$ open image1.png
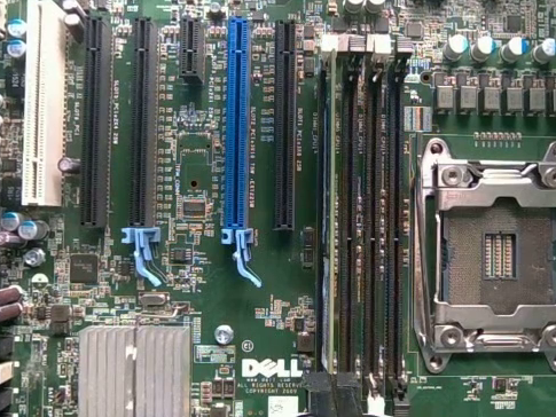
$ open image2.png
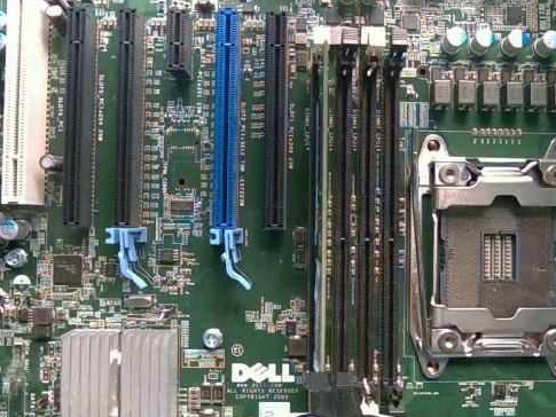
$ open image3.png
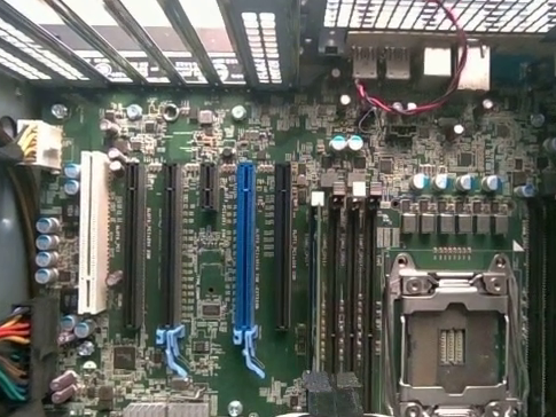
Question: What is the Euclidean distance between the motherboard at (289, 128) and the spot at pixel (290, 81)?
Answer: 0.027 m

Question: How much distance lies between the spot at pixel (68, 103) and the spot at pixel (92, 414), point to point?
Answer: 0.175 m

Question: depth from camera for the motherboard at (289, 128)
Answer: 0.258 m

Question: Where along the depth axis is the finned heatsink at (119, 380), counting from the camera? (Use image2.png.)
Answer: 0.187 m

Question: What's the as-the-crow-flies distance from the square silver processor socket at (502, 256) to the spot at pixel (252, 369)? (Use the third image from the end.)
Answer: 0.122 m

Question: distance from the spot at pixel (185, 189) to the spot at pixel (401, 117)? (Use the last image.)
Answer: 0.129 m

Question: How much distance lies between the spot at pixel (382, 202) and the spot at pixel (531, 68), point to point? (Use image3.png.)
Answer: 0.115 m

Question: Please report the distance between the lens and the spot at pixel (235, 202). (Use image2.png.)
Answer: 0.192 m

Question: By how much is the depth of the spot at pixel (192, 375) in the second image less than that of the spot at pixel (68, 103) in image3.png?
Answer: 0.071 m

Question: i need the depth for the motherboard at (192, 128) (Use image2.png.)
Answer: 0.197 m

